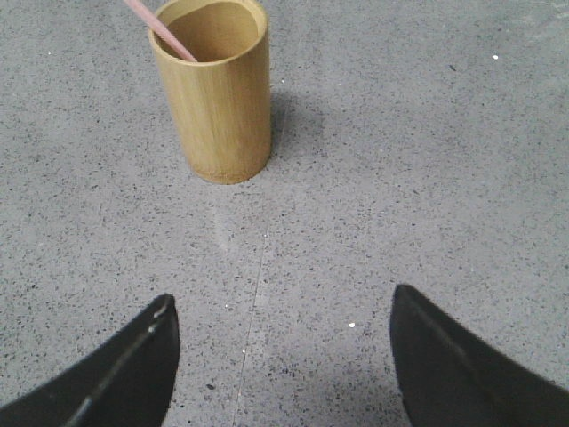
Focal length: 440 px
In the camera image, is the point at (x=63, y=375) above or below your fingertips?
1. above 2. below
2. below
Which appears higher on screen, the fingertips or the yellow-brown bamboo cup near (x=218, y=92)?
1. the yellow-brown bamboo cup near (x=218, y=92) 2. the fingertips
1. the yellow-brown bamboo cup near (x=218, y=92)
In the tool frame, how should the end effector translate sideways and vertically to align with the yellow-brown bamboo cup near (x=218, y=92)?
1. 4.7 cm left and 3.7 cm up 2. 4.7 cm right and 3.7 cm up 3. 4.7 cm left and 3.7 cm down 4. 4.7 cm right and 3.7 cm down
1. 4.7 cm left and 3.7 cm up
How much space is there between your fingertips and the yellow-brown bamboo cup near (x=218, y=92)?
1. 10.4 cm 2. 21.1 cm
2. 21.1 cm
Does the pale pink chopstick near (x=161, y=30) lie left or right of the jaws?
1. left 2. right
1. left
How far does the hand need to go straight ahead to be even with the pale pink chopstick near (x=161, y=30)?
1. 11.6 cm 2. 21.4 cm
2. 21.4 cm
